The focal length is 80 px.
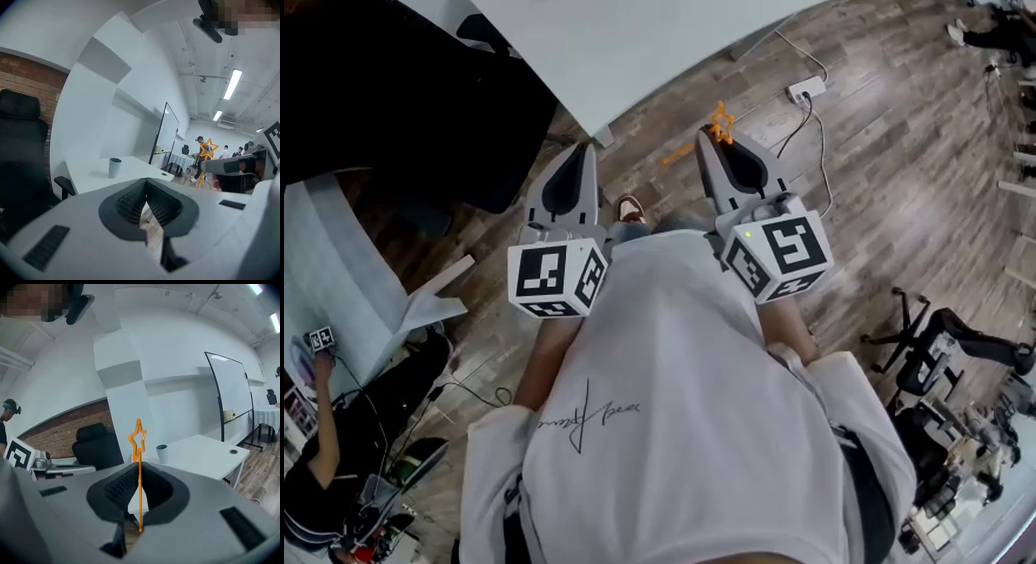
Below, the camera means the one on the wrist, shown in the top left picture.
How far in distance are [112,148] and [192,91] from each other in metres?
3.228

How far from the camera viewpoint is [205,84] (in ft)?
6.164

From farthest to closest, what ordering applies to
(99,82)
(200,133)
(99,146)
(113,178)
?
1. (200,133)
2. (99,146)
3. (99,82)
4. (113,178)

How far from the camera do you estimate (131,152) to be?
53.14 inches

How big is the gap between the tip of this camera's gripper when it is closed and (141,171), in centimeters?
64.7

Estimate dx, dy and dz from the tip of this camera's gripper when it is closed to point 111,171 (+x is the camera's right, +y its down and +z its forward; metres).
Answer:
(-0.194, 0.144, 0.380)

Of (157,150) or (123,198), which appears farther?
(157,150)

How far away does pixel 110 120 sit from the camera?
93.5 cm

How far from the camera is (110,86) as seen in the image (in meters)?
0.639

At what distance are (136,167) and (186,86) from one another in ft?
10.011

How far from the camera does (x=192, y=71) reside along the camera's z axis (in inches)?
61.69

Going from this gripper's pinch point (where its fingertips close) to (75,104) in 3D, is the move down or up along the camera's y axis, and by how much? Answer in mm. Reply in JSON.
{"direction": "up", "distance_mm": 301}

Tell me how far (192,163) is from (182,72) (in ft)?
8.864

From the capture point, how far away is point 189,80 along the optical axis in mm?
1941

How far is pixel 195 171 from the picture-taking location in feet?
10.836

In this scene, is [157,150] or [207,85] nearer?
[157,150]

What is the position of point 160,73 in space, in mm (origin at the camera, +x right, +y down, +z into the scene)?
(354, -1181, 1193)

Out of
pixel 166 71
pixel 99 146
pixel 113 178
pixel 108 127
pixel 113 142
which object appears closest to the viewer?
pixel 113 178

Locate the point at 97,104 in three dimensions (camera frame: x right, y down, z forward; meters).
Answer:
(-0.353, -0.287, 0.603)

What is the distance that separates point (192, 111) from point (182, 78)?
8.220 ft

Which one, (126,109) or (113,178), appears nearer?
(113,178)

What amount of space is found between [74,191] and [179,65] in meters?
2.805

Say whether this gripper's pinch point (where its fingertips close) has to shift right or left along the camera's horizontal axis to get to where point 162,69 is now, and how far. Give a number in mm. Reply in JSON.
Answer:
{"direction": "right", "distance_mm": 398}

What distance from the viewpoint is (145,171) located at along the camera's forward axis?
2.396 feet

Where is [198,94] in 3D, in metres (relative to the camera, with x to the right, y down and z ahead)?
(2.269, -1.776, 2.513)

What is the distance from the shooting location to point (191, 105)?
3.353 meters

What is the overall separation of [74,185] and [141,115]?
4.086 ft
